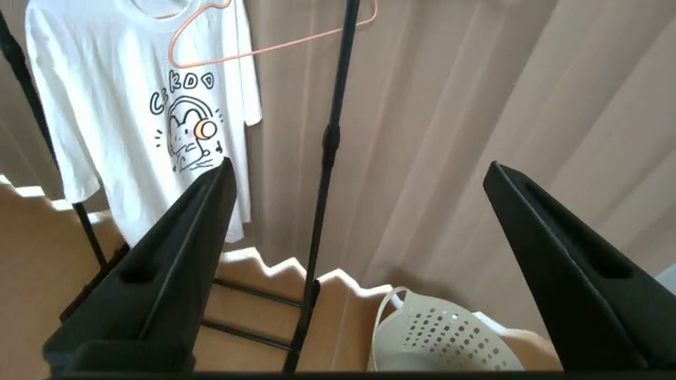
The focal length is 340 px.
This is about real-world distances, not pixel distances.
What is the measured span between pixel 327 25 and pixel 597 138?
665 millimetres

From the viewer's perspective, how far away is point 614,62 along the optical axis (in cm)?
67.5

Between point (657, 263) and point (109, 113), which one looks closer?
point (109, 113)

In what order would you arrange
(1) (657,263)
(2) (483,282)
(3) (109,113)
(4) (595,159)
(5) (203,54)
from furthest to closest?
(2) (483,282) → (1) (657,263) → (4) (595,159) → (5) (203,54) → (3) (109,113)

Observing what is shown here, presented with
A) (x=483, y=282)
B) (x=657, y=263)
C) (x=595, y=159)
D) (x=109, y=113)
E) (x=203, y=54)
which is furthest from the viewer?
(x=483, y=282)

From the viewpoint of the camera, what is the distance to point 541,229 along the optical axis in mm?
137

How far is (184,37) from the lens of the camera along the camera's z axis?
0.658 metres

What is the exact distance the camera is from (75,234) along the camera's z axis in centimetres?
139.1

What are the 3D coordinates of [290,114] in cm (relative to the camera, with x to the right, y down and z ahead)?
(-12.3, -21.0, 94.5)

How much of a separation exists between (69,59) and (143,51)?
0.127m

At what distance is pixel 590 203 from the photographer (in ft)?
2.951

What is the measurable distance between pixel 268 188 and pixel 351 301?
0.585 m

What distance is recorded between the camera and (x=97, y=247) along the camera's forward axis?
1158 mm

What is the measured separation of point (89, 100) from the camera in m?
0.540

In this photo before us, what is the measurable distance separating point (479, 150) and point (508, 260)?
45.4 centimetres

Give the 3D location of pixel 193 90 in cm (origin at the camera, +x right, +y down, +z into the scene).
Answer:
(-30.4, -21.6, 73.4)

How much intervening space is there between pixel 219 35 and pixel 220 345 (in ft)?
3.148

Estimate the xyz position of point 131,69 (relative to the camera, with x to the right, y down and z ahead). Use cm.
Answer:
(-35.6, -21.3, 59.5)

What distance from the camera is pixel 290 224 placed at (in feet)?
4.150

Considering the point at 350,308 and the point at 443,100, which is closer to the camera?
the point at 443,100

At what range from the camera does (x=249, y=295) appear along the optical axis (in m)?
1.304

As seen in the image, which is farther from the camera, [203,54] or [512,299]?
[512,299]

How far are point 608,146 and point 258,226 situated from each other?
1036mm
